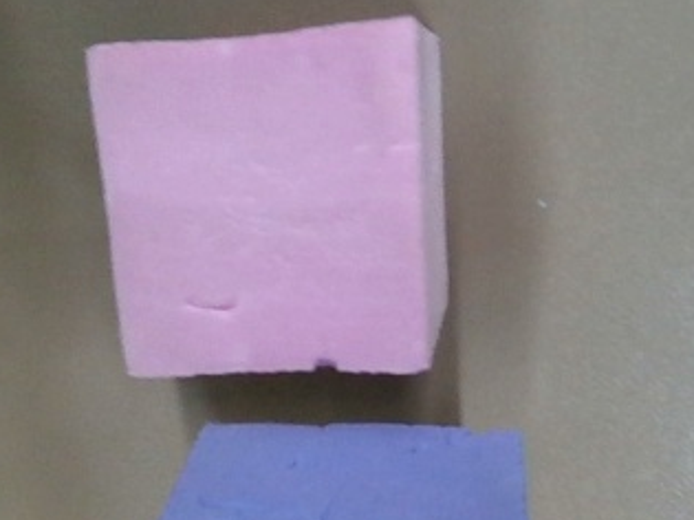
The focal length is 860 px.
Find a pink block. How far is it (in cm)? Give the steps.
Position in the image: (274, 161)
Edge pixels: (262, 36), (279, 368)
Size in pixels = √((279 - 262)² + (368 - 36)²) = 332 px
Actual size ≈ 6.0 cm
Depth = focal length · actual size / size in pixels = 860 · 6.0 / 332 = 15.5 cm
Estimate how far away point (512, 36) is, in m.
0.20
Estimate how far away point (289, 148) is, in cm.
15.2
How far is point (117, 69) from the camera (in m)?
0.15
